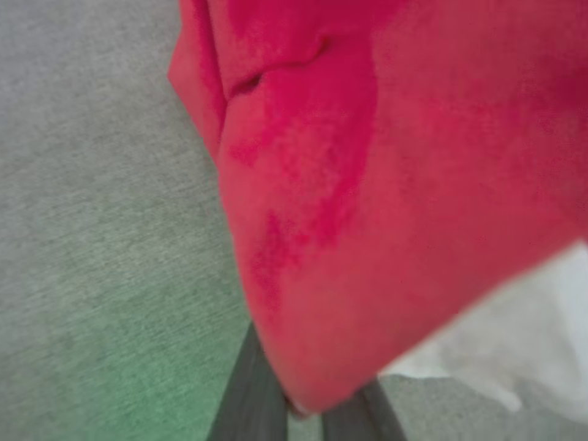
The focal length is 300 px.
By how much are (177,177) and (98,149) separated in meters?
0.027

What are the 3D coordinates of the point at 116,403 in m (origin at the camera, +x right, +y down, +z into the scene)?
(-0.054, 0.056, 0.092)

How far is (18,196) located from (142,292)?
5.0cm

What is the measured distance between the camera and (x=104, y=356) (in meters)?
0.092

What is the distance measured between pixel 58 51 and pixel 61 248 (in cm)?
6.7

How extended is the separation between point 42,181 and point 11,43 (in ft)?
0.170

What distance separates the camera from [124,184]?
9.6 centimetres

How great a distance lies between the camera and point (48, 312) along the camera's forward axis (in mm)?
92

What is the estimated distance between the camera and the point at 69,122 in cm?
9.6

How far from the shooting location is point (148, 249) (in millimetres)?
95

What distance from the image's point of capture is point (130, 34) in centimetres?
10.0

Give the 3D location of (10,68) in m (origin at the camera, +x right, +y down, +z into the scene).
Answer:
(-0.096, -0.051, 0.097)

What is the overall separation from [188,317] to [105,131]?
0.065 m

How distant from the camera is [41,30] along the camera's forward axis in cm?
9.9

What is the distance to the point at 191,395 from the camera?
0.094m

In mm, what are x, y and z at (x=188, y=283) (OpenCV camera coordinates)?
(-33, 19, 95)

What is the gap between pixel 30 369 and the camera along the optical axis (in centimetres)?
9.1

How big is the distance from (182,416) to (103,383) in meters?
0.026
